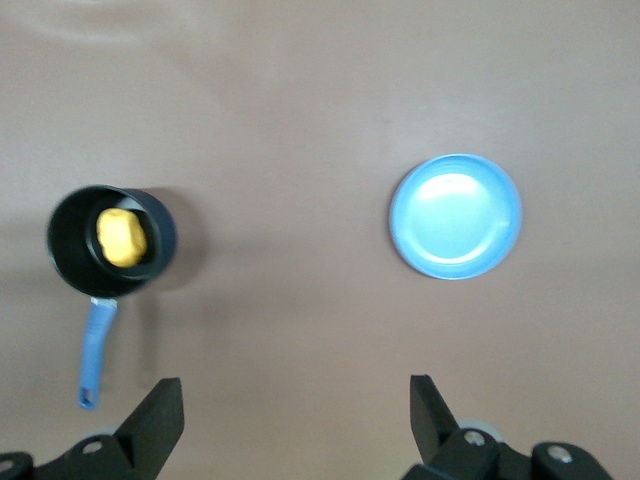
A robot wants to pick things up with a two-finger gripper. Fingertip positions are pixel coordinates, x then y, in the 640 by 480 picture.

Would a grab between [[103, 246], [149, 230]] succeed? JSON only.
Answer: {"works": true}

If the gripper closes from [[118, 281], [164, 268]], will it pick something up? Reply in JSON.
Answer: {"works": false, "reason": "misses"}

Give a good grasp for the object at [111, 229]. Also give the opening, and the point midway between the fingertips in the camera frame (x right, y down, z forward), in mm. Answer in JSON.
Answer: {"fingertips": [[97, 222], [149, 220]], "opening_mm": 88, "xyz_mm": [-325, -33, 629]}

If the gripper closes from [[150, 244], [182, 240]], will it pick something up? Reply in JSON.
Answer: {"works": true}

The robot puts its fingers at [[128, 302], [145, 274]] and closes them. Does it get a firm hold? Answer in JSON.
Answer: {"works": false, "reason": "slips"}

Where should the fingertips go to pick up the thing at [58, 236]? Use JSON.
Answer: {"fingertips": [[134, 271], [139, 305]]}

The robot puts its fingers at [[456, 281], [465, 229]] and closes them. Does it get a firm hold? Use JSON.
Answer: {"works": true}

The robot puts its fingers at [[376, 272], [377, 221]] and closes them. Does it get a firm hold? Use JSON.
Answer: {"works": false, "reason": "misses"}

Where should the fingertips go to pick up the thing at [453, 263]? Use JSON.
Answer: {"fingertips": [[442, 280], [465, 230]]}

